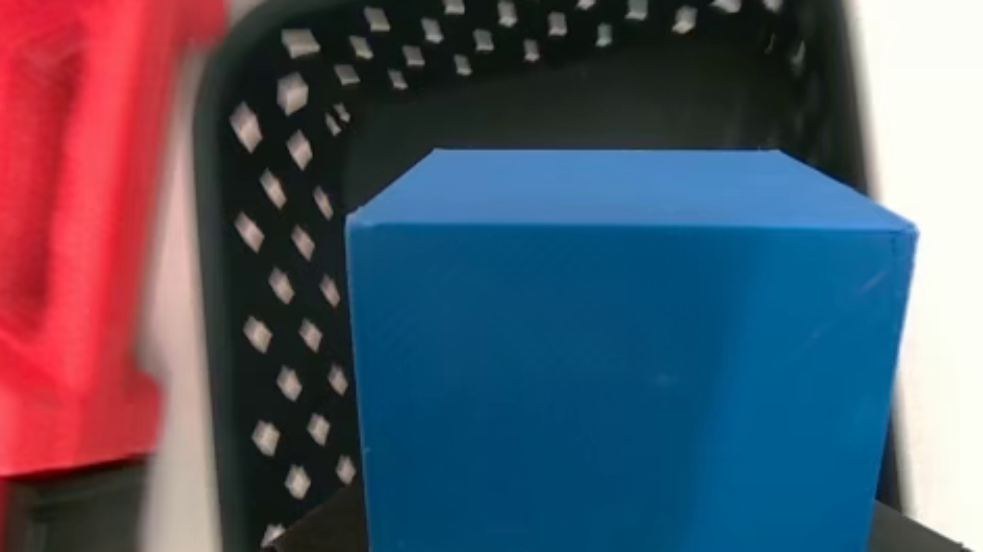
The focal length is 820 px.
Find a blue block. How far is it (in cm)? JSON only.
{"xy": [625, 357], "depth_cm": 5.9}
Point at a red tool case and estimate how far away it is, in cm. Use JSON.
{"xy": [15, 5], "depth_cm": 20.9}
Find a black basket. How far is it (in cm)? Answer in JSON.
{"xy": [677, 19], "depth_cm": 19.3}
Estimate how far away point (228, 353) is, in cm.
17.8
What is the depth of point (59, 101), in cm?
24.0
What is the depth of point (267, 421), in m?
0.19
